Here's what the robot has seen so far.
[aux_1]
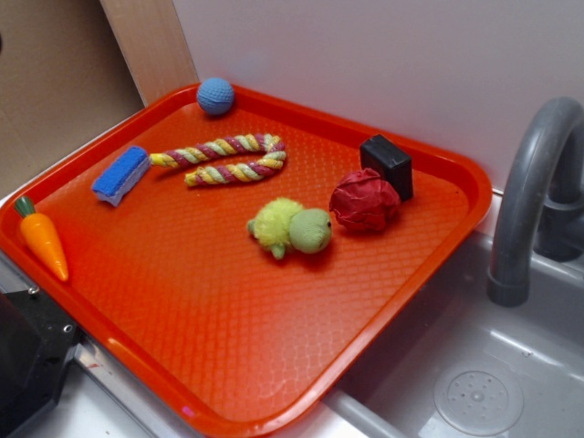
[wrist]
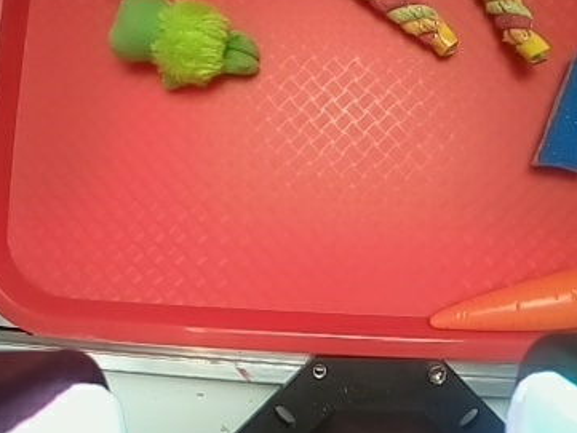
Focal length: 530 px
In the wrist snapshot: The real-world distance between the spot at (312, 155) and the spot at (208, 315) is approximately 10.2 cm.
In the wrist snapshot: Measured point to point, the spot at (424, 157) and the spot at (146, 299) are 17.0 cm apart.
